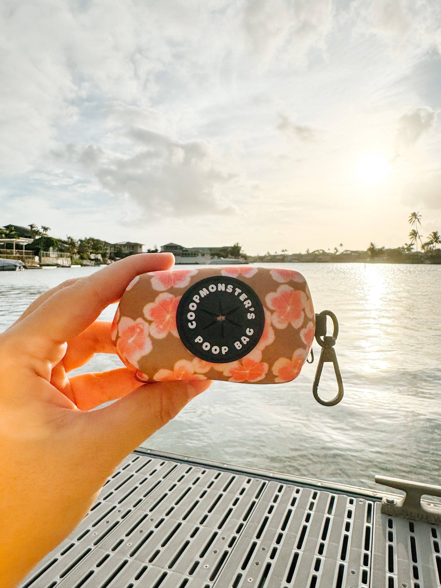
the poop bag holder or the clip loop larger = The poop bag holder
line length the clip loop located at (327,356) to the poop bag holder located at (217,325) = 0.061 meters
